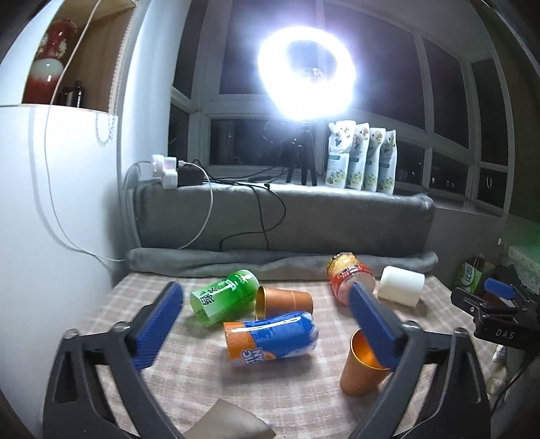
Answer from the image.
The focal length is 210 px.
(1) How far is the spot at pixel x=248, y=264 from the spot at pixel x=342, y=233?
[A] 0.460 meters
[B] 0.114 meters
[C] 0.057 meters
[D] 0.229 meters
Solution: D
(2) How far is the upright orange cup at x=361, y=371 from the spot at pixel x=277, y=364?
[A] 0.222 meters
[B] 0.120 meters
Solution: B
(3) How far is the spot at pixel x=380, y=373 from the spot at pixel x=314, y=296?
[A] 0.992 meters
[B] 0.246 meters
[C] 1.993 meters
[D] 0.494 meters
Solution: B
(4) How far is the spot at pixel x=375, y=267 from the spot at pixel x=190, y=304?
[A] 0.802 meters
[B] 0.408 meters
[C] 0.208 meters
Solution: B
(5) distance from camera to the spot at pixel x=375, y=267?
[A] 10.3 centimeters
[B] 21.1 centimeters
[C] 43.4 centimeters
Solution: C
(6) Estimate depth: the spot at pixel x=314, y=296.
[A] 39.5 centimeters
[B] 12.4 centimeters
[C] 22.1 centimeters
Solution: A
